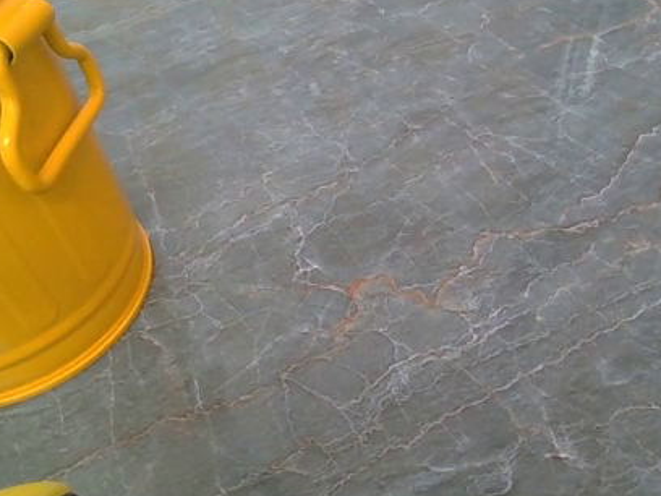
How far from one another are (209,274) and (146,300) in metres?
0.022

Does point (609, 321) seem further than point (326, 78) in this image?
No

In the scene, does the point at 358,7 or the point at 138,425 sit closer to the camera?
the point at 138,425

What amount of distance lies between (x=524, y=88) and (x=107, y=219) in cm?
18.8

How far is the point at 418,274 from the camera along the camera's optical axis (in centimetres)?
21.4

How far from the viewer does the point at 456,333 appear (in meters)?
0.196

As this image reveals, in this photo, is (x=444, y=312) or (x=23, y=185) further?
(x=444, y=312)

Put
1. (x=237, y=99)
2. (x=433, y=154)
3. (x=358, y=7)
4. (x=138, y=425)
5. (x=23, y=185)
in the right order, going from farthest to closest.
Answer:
(x=358, y=7), (x=237, y=99), (x=433, y=154), (x=138, y=425), (x=23, y=185)

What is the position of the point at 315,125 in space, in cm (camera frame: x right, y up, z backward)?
(-0.6, 5.2, -27.6)

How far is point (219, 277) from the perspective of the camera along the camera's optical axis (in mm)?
221

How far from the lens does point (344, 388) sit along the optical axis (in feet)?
0.613

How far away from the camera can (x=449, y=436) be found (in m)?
0.172

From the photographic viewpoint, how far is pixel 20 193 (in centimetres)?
15.9

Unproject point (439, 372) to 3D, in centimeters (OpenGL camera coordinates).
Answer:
(3.3, -3.7, -18.7)

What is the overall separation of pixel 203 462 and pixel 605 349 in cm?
12.2

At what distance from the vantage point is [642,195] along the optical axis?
0.751 ft

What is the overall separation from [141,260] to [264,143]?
0.258 feet

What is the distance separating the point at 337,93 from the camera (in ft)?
0.955

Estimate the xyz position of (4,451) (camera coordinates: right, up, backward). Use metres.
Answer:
(-0.091, -0.057, -0.185)

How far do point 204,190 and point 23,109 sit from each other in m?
0.106

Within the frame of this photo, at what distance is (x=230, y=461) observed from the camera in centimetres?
17.5

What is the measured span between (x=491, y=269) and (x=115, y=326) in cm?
12.3

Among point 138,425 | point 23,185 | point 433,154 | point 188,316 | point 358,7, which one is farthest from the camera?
point 358,7
